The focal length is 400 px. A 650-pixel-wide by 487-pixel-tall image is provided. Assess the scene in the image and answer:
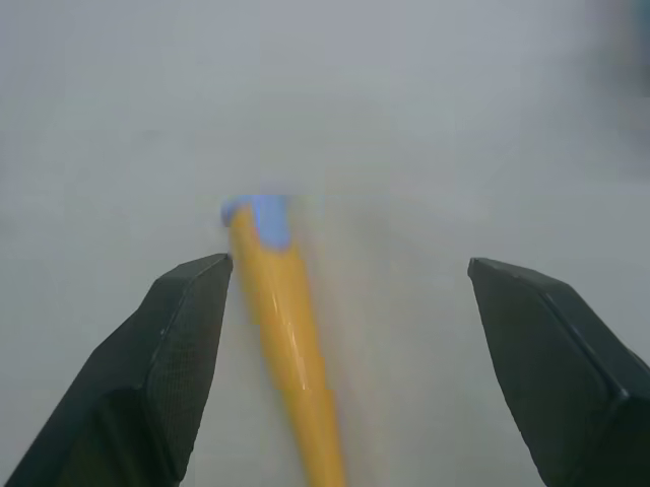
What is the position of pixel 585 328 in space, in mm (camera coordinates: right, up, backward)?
(42, -14, -64)

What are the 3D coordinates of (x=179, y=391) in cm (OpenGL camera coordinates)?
(-2.4, -2.5, -6.7)

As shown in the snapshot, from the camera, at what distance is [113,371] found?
0.06m

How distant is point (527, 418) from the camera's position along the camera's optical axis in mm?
74

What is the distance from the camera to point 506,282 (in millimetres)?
84

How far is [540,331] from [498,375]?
0.79 inches

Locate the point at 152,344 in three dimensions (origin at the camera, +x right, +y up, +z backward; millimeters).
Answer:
(-26, -15, -61)

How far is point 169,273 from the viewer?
0.08 m

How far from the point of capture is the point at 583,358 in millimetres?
61

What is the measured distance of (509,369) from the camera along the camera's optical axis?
3.19 inches

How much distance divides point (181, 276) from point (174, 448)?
0.098 feet

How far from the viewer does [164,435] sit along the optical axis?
0.06 metres

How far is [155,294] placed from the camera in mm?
71

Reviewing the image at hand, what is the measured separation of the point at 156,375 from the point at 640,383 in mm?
70

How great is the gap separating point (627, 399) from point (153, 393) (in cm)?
6.8

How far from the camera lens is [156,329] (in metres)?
0.06
